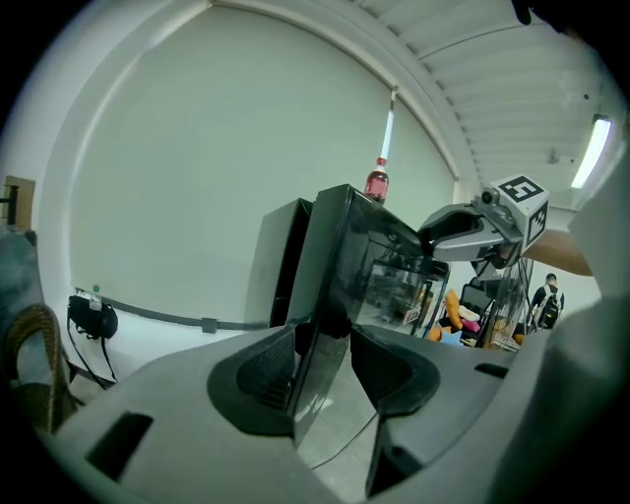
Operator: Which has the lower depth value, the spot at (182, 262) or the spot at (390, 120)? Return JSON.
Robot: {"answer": "spot at (182, 262)"}
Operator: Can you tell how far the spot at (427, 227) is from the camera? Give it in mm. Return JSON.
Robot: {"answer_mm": 170}
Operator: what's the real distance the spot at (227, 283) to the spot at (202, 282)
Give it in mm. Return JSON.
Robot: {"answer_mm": 128}
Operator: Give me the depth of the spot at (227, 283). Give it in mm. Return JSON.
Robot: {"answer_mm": 674}
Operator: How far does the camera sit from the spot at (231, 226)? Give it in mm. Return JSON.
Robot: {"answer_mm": 627}
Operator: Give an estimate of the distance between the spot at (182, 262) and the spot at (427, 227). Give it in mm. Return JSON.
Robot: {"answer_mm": 870}
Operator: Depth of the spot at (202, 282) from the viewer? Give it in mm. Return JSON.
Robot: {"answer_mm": 611}
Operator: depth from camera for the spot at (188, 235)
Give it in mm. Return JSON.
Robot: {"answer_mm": 539}
